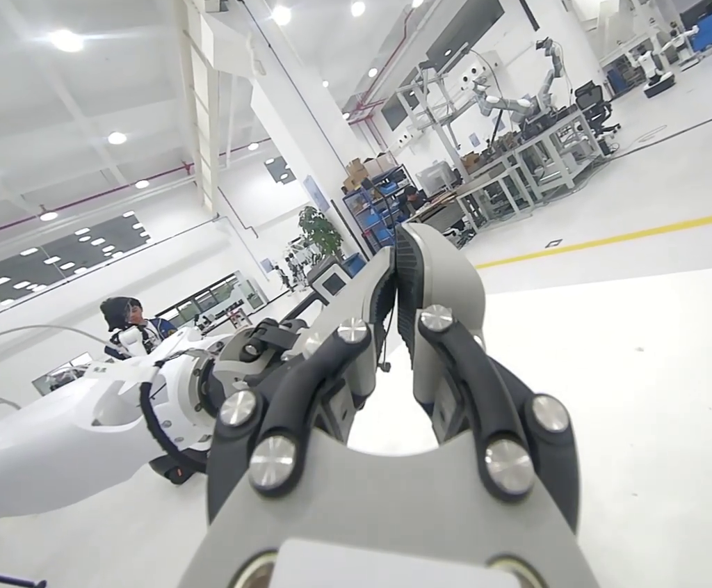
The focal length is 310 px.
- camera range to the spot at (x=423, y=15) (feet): 16.7
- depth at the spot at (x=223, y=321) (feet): 22.7
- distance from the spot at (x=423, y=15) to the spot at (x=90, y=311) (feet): 28.1
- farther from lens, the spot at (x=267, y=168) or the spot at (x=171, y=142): spot at (x=267, y=168)
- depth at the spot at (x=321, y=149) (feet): 12.9
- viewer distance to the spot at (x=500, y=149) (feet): 11.7
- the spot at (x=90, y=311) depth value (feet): 22.0
